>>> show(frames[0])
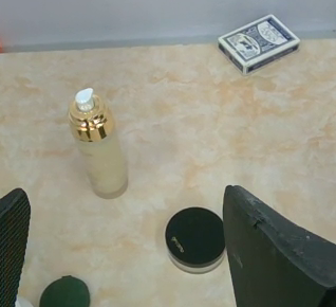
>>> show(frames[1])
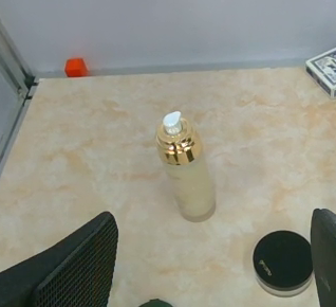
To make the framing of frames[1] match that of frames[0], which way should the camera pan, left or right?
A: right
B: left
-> A
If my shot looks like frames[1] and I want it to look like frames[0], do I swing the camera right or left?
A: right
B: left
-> A
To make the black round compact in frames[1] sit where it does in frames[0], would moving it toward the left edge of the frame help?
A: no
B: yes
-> B
